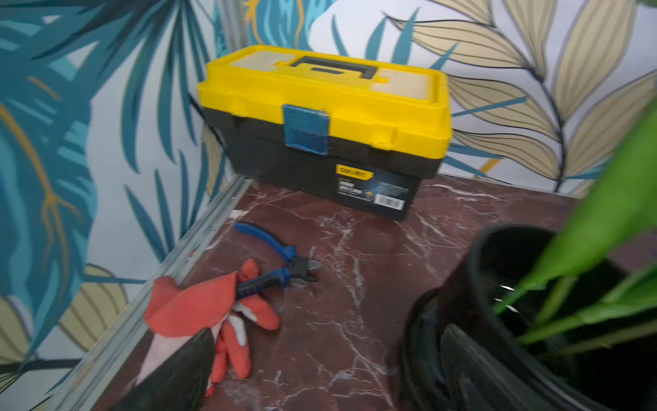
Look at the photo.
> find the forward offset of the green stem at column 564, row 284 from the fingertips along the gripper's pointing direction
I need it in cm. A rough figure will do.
Along the tool axis, the green stem at column 564, row 284 sits beyond the tool tip by 3 cm.
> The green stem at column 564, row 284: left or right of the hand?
From the hand's current position, the green stem at column 564, row 284 is to the right.
